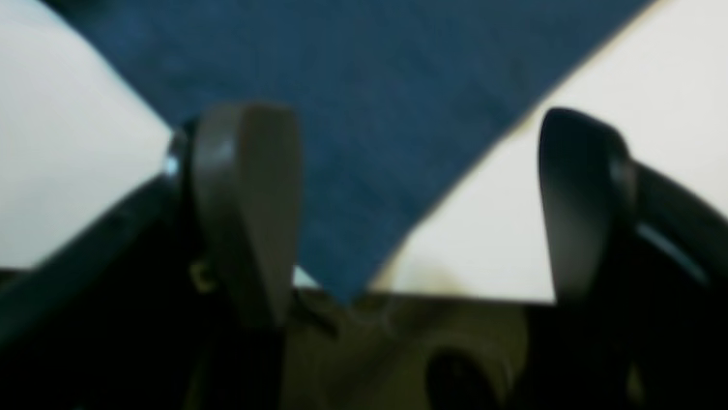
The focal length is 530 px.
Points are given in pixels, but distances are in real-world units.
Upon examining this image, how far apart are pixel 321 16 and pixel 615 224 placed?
11.8 cm

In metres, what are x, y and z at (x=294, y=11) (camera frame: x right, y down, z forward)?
(-0.021, -0.060, 0.164)

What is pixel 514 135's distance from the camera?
0.17 metres

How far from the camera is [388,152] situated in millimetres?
164

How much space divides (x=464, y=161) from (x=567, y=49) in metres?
0.05

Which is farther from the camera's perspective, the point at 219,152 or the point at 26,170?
the point at 26,170

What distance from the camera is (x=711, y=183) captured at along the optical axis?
0.542 feet

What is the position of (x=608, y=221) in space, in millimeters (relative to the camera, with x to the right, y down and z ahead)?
(38, 3, 78)

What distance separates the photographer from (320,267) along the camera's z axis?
165 mm

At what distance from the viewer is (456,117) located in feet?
0.54

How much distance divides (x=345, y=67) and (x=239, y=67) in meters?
0.03

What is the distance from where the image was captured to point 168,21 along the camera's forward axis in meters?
0.17

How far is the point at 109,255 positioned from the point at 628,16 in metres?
0.16

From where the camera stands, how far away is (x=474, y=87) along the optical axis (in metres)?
0.16

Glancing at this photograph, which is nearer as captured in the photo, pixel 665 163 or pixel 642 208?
pixel 642 208

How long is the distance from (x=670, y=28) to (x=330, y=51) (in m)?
0.11

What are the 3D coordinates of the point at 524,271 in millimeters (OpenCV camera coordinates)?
(52, 21, 167)

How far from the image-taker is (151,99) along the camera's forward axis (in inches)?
6.51

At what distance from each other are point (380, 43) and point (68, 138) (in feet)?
0.32

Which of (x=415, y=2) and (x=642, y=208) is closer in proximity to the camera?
(x=642, y=208)

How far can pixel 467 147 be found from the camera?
164 millimetres
